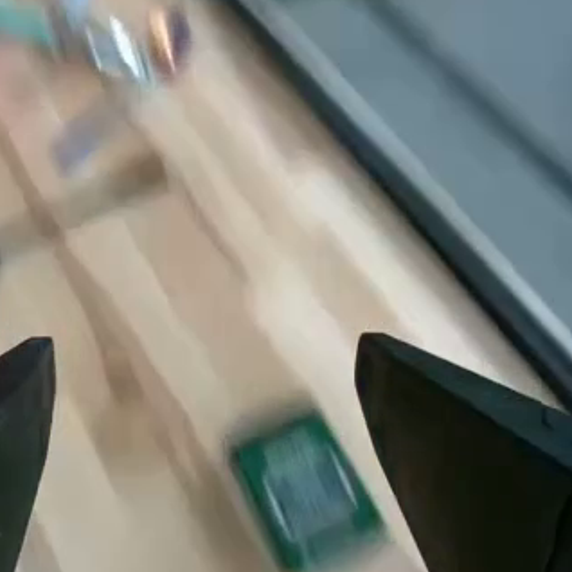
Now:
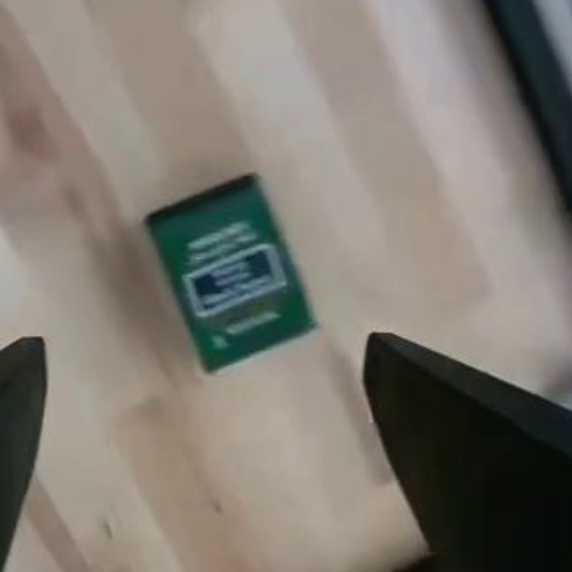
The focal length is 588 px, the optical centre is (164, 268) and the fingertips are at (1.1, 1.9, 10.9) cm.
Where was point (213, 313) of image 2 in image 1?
[292, 521]
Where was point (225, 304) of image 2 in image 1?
[303, 513]
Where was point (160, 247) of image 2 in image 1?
[240, 470]
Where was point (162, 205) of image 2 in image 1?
[238, 442]
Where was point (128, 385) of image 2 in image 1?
out of view
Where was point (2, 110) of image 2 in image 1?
[105, 373]
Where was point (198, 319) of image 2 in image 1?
[279, 527]
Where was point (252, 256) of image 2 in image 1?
[320, 467]
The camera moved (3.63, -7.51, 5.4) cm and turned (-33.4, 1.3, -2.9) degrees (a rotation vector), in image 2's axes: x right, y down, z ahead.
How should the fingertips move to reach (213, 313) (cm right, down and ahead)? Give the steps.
Same point in image 1: (292, 521)
Lens distortion: small
With the camera's turn undone = (292, 521) rotated by (33.4, -1.3, 2.9) degrees = (266, 168)
Parallax in y = 168 - 313 = -145 px
Pixels from centre = 168 - 268 = -100 px
Depth = (focal length * move down - pixels from centre * move ahead) / parallax = (588 * (-7.51) - (-100) * 5.4) / (-145) = (-4415.88 - (-540)) / (-145) = -3875.88 / (-145) = 26.7 cm
Right of the camera = (x - centre x) * depth / focal length = (213 - 164) * 26.7 / 588 = 2.2 cm
Down from the camera = (y - centre y) * depth / focal length = (313 - 268) * 26.7 / 588 = 2.0 cm
From the fingertips = (right, down, depth) - fingertips = (2.2, 2.0, 26.7) - (1.1, 1.9, 10.9) = (1.1, 0.1, 15.8) cm
Between the fingers? no
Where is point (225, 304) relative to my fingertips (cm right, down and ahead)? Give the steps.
Same point in image 1: (303, 513)
Lens distortion: small
With the camera's turn undone = (303, 513) rotated by (33.4, -1.3, 2.9) degrees = (277, 162)
Parallax in y = 162 - 304 = -142 px
Pixels from centre = 162 - 268 = -106 px
Depth = (focal length * move down - pixels from centre * move ahead) / parallax = (588 * (-7.51) - (-106) * 5.4) / (-142) = (-4415.88 - (-572.4)) / (-142) = -3843.48 / (-142) = 27.1 cm
Right of the camera = (x - centre x) * depth / focal length = (225 - 164) * 27.1 / 588 = 2.8 cm
Down from the camera = (y - centre y) * depth / focal length = (304 - 268) * 27.1 / 588 = 1.7 cm
From the fingertips = (right, down, depth) - fingertips = (2.8, 1.7, 27.1) - (1.1, 1.9, 10.9) = (1.7, -0.2, 16.2) cm
Between the fingers? no
